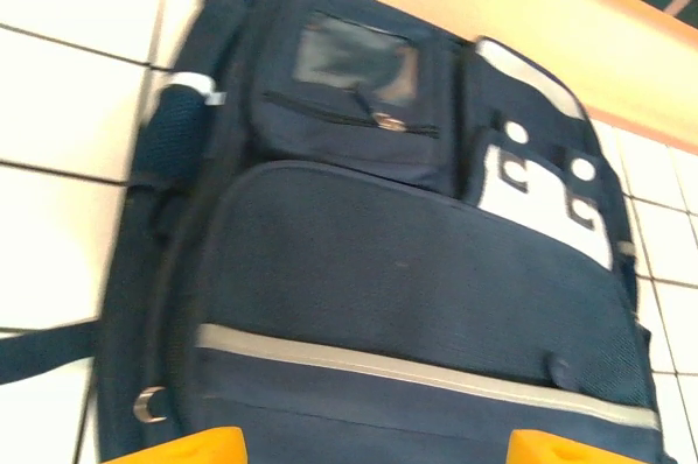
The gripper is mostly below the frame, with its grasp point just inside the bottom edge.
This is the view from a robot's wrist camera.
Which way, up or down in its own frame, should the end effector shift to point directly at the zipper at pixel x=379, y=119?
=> up
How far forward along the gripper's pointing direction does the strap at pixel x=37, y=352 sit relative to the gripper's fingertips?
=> roughly 12.9 centimeters
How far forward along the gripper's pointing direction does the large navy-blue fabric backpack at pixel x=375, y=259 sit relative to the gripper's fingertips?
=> roughly 13.2 centimeters
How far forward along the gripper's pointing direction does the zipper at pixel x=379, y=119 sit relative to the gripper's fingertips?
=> roughly 22.4 centimeters
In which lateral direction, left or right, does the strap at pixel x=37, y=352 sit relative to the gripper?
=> left
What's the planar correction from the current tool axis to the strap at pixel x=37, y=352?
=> left 17.8 centimeters / down 6.8 centimeters
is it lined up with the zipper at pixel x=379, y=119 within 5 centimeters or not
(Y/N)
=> Y
